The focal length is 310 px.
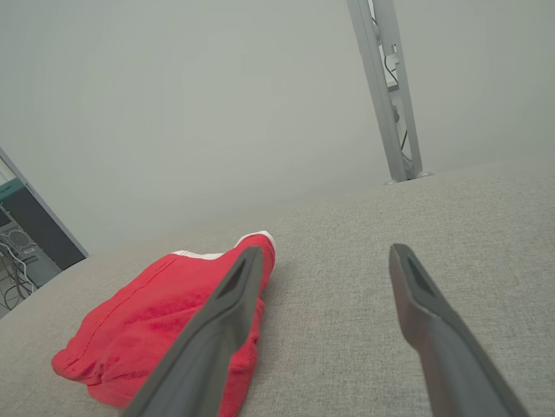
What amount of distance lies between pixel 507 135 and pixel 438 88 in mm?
169

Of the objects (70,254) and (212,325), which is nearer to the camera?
(212,325)

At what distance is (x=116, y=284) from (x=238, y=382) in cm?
31.6

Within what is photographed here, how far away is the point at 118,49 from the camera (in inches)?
28.71

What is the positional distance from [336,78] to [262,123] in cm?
18.9

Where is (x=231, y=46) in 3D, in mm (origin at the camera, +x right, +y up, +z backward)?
(-91, 328, -671)

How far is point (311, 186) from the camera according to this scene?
0.750 metres

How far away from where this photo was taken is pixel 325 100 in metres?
0.661

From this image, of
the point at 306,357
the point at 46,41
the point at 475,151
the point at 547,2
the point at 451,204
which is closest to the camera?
the point at 306,357

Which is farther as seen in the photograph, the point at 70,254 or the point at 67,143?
the point at 70,254

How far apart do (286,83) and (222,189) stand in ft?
1.001

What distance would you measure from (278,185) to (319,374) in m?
0.599

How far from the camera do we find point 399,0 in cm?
55.2

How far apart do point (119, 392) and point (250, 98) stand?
0.612m

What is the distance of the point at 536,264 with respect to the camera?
190mm

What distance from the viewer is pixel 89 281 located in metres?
0.504

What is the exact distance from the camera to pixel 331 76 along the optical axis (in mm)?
639

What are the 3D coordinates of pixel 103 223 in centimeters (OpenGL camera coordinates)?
(-49.8, -4.5, -97.7)

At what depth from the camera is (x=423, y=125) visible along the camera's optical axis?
0.620m

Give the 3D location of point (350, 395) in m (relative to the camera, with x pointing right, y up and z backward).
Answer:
(0.043, -0.112, -0.177)

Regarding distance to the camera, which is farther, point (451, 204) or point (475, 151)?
point (475, 151)

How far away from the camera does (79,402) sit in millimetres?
278

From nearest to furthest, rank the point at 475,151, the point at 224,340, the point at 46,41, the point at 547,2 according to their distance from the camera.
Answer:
the point at 224,340 → the point at 547,2 → the point at 475,151 → the point at 46,41
